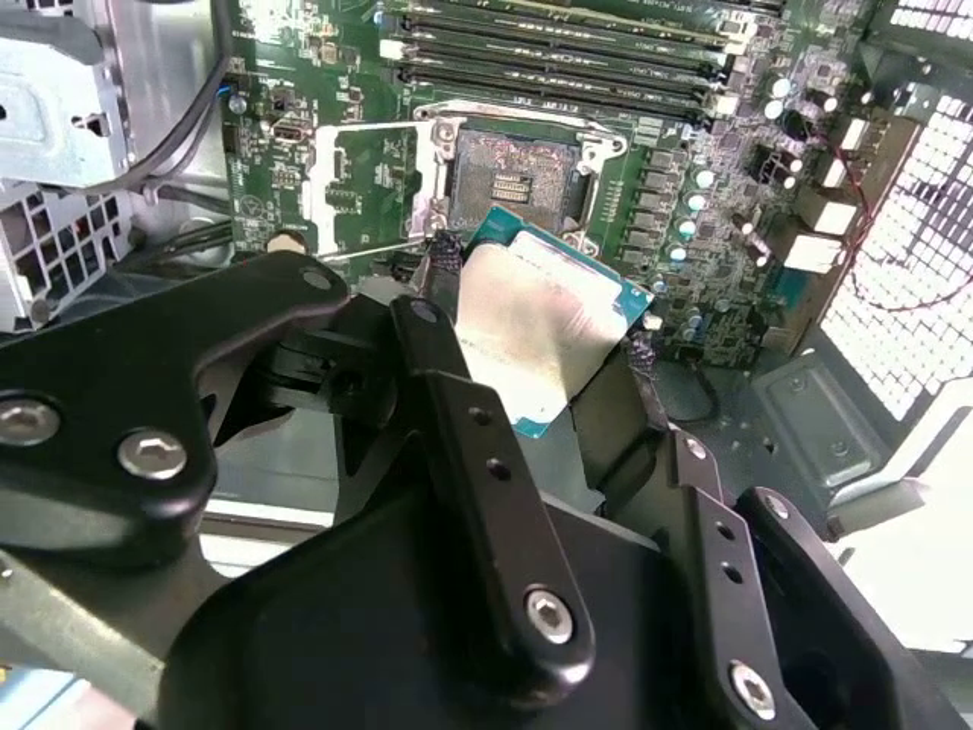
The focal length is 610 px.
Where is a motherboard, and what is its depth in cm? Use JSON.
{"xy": [660, 133], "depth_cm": 28.6}
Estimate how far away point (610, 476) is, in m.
0.13
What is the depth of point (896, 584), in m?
0.24
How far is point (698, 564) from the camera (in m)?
0.08
